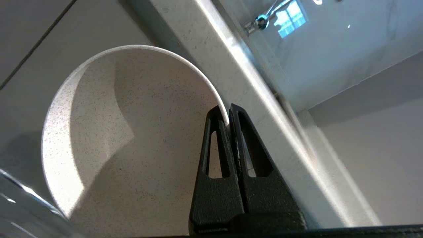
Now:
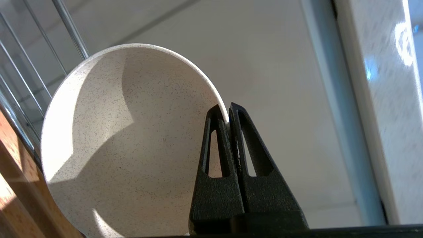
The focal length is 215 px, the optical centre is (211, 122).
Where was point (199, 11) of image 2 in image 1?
[56, 42]
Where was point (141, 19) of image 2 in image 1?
[9, 61]
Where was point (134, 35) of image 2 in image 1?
[12, 78]
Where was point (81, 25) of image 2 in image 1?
out of view
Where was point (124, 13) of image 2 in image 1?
out of view
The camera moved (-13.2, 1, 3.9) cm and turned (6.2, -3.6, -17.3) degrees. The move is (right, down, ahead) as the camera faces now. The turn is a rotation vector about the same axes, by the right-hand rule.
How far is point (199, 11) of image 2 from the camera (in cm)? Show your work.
In image 1: (56, 42)
Lens distortion: small
With the camera's turn undone = (56, 42) rotated by (-6.2, 3.6, 17.3) degrees = (106, 33)
Parallax in x = 106 − 199 = -93 px
Pixels from centre = 106 − 211 = -105 px
Depth = (focal length × move right − pixels from centre × move ahead) / parallax = (215 × (-13.2) − (-105) × 3.9) / (-93) = (-2838 − (-409.5)) / (-93) = -2428.5 / (-93) = 26.1 cm
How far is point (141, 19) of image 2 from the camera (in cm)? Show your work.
In image 1: (9, 61)
Lens distortion: small
With the camera's turn undone = (9, 61) rotated by (-6.2, 3.6, 17.3) degrees = (61, 38)
Parallax in x = 61 − 141 = -80 px
Pixels from centre = 61 − 211 = -150 px
Depth = (focal length × move right − pixels from centre × move ahead) / parallax = (215 × (-13.2) − (-150) × 3.9) / (-80) = (-2838 − (-585)) / (-80) = -2253 / (-80) = 28.2 cm
